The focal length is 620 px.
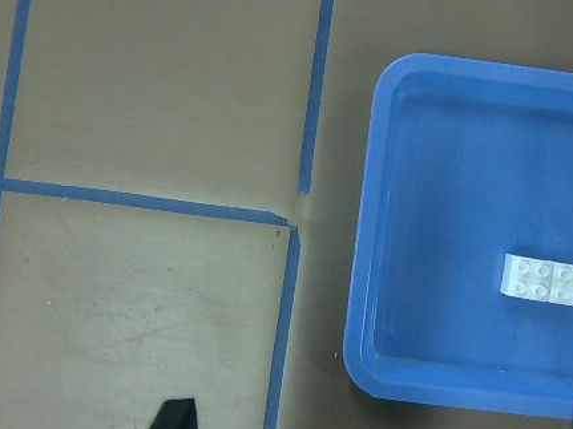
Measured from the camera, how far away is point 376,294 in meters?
0.48

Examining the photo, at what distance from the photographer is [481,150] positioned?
1.568 feet

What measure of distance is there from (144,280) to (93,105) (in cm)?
14.0

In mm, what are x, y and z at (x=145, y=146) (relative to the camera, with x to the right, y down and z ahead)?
(-108, -53, 490)

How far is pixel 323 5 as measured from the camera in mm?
472

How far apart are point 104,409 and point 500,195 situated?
0.35m

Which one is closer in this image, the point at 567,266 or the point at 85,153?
the point at 567,266

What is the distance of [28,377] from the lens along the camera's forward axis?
502 millimetres

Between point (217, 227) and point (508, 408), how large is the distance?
247mm

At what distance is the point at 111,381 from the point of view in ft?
1.63

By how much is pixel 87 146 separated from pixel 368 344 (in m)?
0.26

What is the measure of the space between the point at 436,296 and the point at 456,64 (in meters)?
0.18

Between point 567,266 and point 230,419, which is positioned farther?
point 230,419

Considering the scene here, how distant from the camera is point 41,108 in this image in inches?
19.34

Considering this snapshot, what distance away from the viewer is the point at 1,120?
0.49 metres

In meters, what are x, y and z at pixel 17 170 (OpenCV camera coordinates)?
(-0.204, -0.034, 0.496)

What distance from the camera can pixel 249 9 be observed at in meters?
0.47

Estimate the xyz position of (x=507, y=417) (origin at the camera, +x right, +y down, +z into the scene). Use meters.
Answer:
(0.172, 0.159, 0.480)

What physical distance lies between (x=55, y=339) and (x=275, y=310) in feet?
0.55

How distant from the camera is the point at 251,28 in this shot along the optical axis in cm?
47.6
